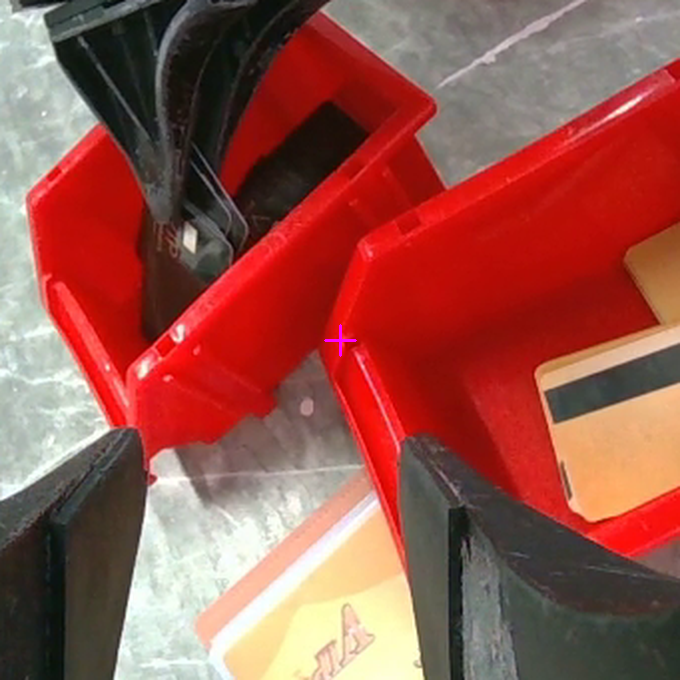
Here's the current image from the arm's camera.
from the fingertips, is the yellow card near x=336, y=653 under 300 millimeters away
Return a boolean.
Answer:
true
